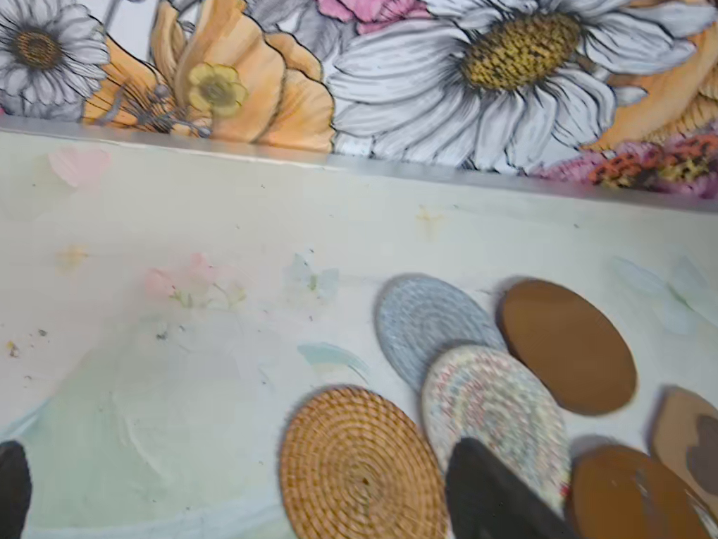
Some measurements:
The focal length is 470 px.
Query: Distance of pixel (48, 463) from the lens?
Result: Around 26 centimetres
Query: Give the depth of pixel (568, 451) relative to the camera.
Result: Around 41 centimetres
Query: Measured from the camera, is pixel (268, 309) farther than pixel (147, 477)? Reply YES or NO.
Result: YES
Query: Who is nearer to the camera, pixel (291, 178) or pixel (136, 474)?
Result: Pixel (136, 474)
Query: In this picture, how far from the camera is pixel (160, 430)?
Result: Around 29 centimetres
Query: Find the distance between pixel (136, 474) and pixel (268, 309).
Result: Around 14 centimetres
